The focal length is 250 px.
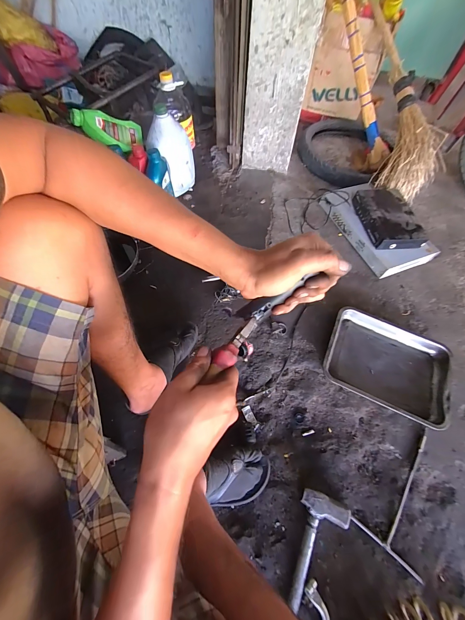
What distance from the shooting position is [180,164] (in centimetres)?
105.1

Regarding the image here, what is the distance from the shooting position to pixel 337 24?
1116mm

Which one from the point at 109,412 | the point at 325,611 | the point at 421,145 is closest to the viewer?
the point at 325,611

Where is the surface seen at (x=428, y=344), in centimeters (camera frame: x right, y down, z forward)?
(60.0, 10.5, 78.1)

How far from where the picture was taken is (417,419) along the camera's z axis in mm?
681

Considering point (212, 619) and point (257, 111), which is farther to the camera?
point (257, 111)

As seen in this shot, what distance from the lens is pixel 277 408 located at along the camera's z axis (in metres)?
0.721

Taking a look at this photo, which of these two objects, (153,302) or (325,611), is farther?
(153,302)

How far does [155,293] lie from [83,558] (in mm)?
673

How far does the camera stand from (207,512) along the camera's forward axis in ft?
1.428

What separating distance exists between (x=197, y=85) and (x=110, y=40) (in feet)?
1.533

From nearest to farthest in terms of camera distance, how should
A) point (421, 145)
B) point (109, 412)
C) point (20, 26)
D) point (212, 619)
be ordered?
point (212, 619), point (109, 412), point (421, 145), point (20, 26)

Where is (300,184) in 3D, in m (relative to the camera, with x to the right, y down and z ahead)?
(0.314, -0.577, 1.174)

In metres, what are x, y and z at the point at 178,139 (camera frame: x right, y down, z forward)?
(-0.204, -0.647, 0.966)

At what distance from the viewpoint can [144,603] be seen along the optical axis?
197 mm

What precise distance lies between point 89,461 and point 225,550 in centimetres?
23.7

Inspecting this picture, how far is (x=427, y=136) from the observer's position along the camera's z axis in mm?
954

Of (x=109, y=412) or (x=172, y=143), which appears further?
(x=172, y=143)

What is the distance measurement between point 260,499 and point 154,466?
520mm

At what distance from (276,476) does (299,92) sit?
4.109 ft

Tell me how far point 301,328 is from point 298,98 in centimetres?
85.5

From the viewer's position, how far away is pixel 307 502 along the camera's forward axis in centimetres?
57.9

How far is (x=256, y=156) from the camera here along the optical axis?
1.145m
